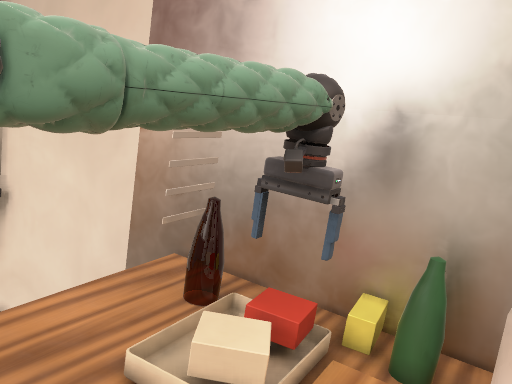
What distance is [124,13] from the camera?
5.576 feet

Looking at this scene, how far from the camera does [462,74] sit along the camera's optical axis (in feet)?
2.657

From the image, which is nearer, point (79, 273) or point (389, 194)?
point (389, 194)

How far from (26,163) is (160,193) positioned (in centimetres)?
117.5

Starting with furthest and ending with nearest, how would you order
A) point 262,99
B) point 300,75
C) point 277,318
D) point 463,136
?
point 463,136 > point 277,318 > point 300,75 > point 262,99

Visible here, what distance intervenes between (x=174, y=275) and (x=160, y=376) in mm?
408

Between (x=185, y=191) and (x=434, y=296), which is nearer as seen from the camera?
(x=434, y=296)

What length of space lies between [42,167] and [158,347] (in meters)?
1.534

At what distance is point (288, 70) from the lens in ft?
2.007

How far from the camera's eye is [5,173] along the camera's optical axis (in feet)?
7.026

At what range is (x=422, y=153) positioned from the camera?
0.855m

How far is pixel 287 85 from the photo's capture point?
584 mm

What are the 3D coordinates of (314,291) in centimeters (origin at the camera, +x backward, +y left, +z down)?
(-99.0, -12.1, 20.5)

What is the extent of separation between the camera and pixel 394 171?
883 millimetres

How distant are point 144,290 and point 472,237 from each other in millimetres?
609

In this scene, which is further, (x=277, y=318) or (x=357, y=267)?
(x=357, y=267)

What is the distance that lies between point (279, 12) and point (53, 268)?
1.572 m

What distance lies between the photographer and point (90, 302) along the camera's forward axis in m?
0.849

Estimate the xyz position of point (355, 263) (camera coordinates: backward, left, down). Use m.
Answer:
(-0.940, -0.195, 0.140)

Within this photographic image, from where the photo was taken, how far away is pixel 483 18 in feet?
2.578

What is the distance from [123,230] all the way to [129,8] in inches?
31.62

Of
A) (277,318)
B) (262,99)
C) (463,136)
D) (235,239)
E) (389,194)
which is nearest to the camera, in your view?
(262,99)

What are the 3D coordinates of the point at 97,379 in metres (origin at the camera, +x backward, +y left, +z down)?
(-0.645, 0.213, 0.252)
